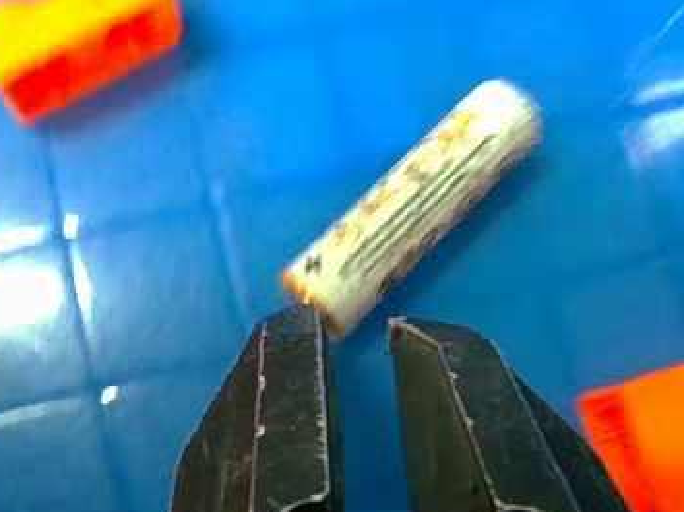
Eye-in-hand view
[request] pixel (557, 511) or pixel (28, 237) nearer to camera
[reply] Pixel (557, 511)
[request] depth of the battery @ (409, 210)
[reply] 0.116 m
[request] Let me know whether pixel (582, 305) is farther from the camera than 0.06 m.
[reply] Yes
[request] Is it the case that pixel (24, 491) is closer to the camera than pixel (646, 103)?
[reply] Yes
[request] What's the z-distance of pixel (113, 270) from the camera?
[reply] 0.121 m
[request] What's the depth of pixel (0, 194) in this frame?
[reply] 0.121 m
